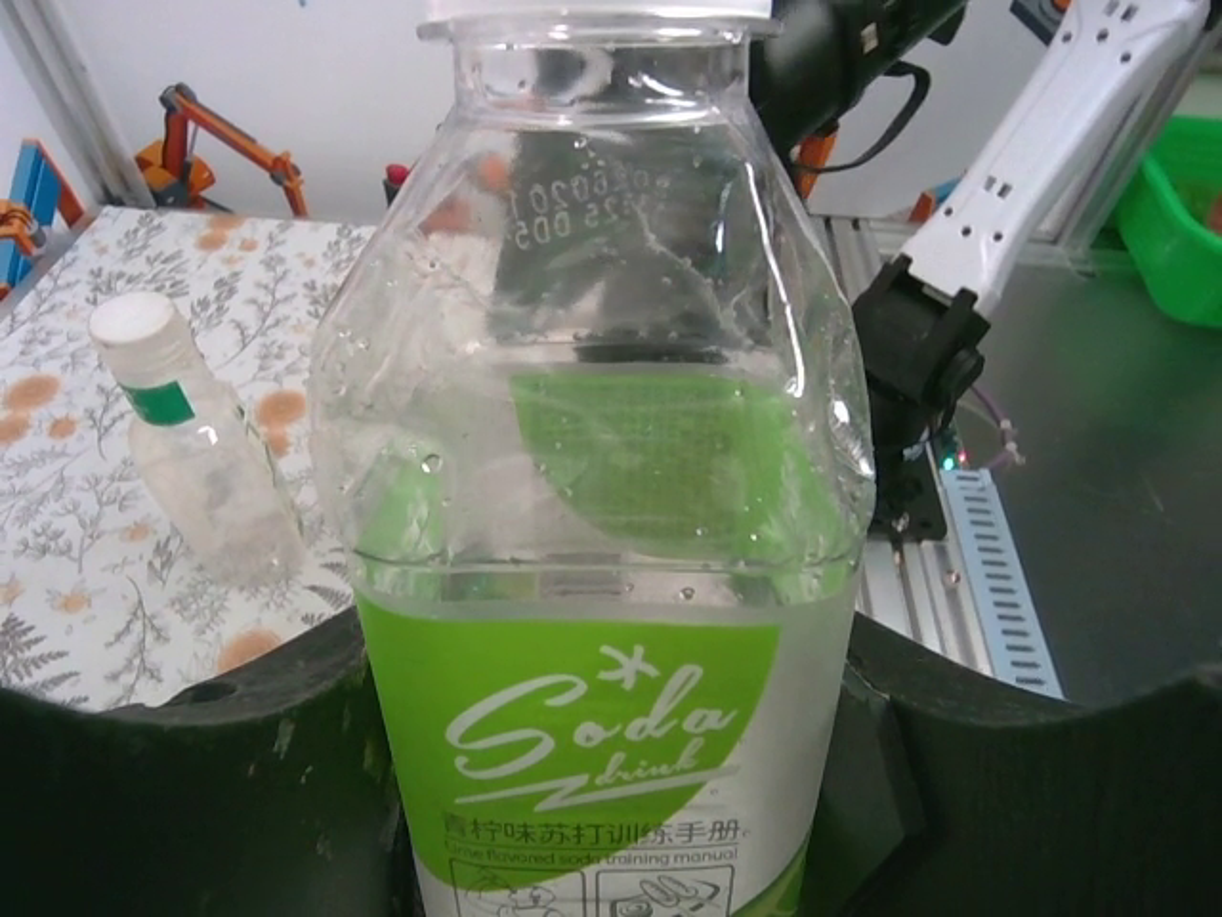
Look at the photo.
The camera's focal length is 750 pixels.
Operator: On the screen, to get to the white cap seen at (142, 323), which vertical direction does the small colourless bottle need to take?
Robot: up
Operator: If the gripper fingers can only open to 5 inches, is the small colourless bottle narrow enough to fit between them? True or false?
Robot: true
